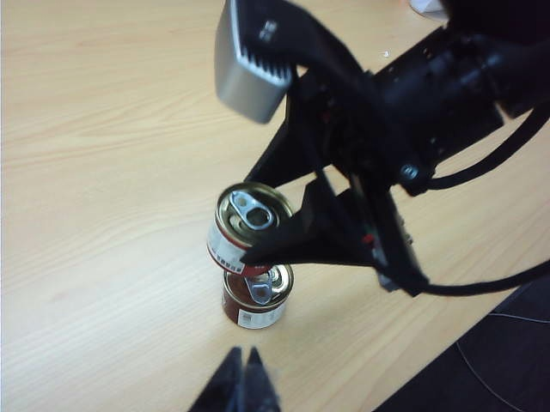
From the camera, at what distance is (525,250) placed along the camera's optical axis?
0.418 metres

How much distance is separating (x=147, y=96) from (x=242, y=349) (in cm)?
35.4

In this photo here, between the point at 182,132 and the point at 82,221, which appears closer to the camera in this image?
the point at 82,221

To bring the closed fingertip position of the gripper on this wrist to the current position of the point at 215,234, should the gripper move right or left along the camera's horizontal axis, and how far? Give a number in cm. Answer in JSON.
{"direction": "left", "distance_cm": 3.3}

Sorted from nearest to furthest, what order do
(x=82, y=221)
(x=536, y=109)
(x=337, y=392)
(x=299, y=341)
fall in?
(x=536, y=109), (x=337, y=392), (x=299, y=341), (x=82, y=221)

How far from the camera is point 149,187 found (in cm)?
39.8

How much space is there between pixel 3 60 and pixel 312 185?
518 millimetres

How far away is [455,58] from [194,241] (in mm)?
261

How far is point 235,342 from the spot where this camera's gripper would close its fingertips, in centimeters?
21.9

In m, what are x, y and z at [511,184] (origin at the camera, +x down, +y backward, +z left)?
(-0.029, -0.494, -0.289)

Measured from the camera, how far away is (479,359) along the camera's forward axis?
46.23 inches

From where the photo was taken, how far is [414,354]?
1.041 ft

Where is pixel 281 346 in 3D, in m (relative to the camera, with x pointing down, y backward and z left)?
(0.109, -0.305, 0.001)

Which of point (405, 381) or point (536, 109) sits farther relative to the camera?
point (405, 381)

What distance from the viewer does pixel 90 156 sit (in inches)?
16.36

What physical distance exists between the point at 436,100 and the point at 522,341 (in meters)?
1.339

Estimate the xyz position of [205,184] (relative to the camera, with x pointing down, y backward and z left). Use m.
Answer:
(-0.023, -0.413, 0.081)

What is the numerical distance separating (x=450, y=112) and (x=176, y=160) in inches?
12.35

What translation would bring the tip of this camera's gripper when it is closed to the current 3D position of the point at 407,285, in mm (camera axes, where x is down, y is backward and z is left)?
(-3, -77, -64)

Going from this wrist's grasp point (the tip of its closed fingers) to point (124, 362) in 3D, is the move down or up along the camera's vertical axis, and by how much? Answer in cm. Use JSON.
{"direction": "down", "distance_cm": 7.4}

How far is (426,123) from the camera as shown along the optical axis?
19.1cm

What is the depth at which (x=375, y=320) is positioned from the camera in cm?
33.3

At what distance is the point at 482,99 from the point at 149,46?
538 millimetres

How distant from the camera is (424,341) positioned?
12.86 inches

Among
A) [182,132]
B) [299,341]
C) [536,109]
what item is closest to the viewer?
[536,109]

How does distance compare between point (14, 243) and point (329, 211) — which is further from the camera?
point (14, 243)

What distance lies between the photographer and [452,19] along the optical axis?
18.2 centimetres
